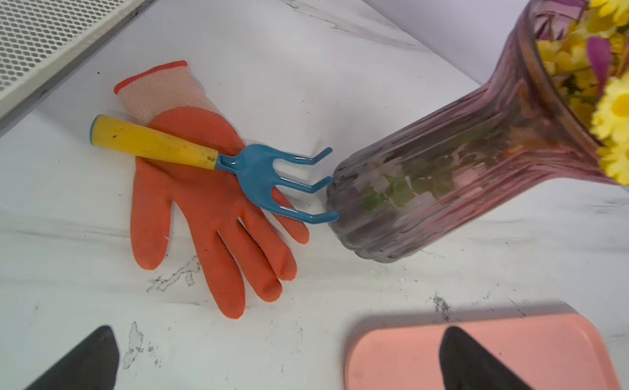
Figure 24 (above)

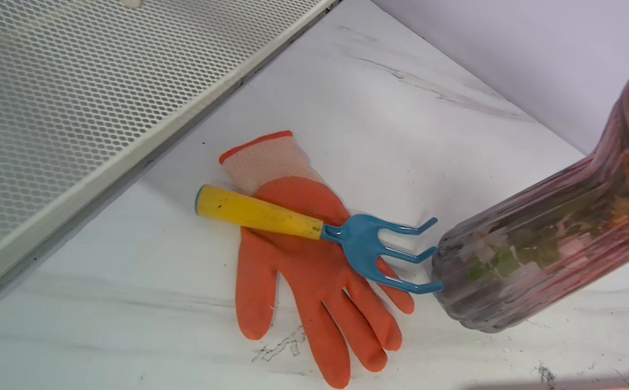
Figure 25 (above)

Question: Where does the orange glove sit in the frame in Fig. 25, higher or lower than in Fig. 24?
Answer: lower

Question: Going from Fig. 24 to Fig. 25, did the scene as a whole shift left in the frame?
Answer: no

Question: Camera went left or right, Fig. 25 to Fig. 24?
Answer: right

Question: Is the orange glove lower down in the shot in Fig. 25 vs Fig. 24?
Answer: yes

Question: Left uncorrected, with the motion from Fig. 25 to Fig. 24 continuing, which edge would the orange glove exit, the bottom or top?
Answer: top

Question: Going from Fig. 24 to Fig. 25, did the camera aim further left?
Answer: yes

